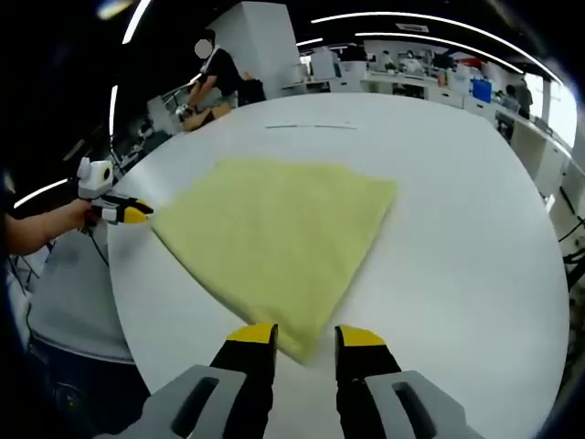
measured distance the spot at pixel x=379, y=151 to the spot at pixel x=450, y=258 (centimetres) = 21
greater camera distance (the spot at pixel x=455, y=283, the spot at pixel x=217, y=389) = spot at pixel x=455, y=283
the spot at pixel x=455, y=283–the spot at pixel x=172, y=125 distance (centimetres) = 623
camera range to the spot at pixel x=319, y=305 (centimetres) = 14
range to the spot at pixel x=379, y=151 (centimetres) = 28
